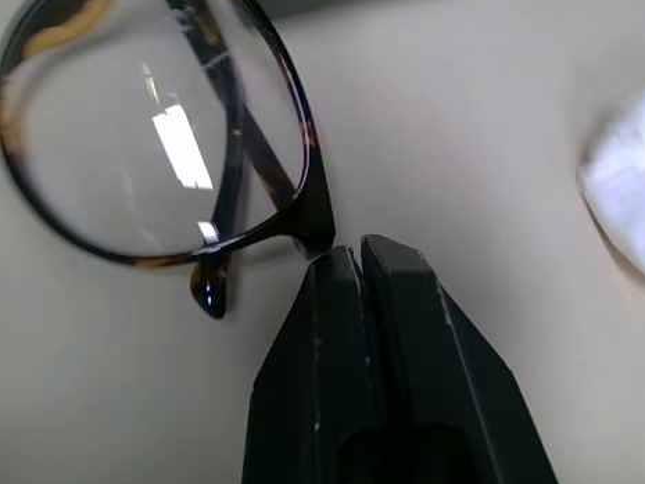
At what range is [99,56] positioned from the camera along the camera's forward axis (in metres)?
0.11

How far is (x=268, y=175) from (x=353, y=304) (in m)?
0.05

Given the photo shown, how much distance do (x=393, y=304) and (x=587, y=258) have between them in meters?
0.10

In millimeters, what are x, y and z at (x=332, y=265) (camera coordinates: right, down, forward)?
(1, 4, 82)

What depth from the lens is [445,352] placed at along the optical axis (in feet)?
0.21

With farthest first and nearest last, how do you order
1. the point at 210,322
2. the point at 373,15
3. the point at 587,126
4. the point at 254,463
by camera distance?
the point at 587,126 → the point at 373,15 → the point at 210,322 → the point at 254,463

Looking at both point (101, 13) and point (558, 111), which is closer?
point (101, 13)

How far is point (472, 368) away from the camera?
0.213 ft

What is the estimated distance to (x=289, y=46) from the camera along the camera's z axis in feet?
0.38

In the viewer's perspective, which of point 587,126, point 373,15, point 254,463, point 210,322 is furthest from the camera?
point 587,126

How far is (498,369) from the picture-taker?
0.216 ft

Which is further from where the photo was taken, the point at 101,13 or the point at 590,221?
the point at 590,221

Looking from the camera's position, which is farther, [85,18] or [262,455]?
[85,18]

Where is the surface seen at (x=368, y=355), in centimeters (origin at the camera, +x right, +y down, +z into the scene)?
(0.5, 1.4, 6.6)

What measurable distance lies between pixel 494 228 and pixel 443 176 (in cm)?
1.8

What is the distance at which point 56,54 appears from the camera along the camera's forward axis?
110mm

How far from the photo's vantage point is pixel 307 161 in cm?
11.2

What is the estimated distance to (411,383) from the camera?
0.203 feet

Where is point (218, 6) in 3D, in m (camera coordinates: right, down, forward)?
(-0.023, -0.051, 0.117)

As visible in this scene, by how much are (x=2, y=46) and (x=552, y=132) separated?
138 millimetres

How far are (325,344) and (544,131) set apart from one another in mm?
117

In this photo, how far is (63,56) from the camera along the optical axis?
111 millimetres
